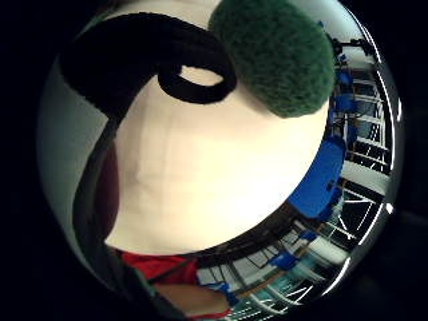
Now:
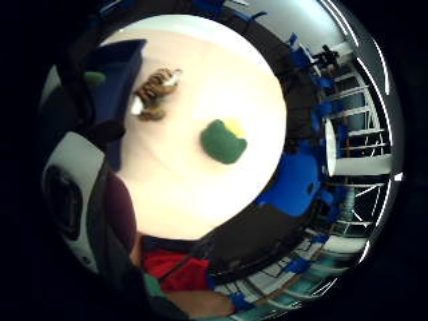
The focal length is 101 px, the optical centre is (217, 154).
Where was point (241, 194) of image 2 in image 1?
[280, 187]
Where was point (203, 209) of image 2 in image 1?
[201, 219]
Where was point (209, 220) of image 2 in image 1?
[210, 235]
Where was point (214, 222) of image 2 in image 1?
[219, 237]
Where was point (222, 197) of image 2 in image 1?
[249, 193]
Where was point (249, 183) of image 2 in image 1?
[295, 168]
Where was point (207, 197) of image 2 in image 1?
[215, 194]
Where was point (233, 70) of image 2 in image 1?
out of view
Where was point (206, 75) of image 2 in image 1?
out of view
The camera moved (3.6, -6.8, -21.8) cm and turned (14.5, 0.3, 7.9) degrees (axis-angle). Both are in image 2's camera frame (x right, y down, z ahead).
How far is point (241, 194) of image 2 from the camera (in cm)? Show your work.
Match in image 1: (280, 187)
Lens distortion: too large to triangulate
Estimated depth ≈ 36.5 cm
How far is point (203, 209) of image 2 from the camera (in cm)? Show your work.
Match in image 1: (201, 219)
Lens distortion: too large to triangulate
Estimated depth ≈ 31.1 cm
